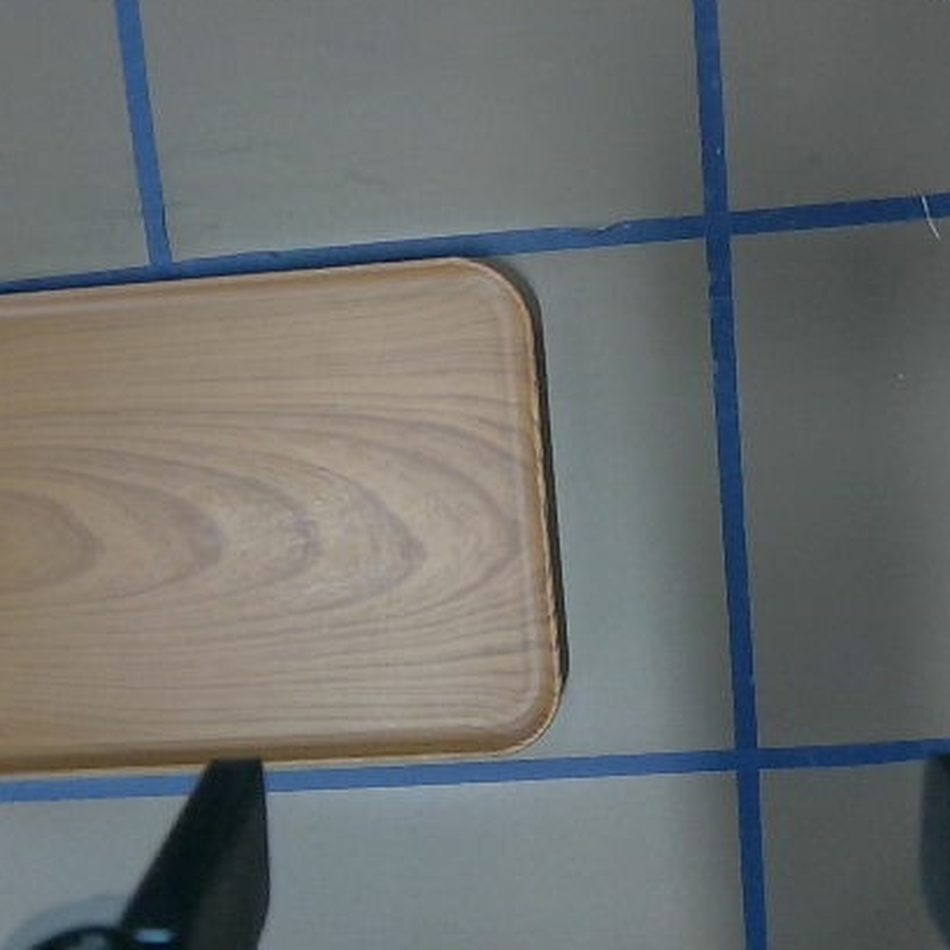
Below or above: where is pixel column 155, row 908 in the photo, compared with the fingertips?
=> Pixel column 155, row 908 appears below the fingertips in the photo.
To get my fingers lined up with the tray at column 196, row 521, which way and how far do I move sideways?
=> Close to 15 centimeters left.
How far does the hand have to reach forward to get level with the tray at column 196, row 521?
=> 33 centimeters in the pointing direction.
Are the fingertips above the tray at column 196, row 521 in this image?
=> No.
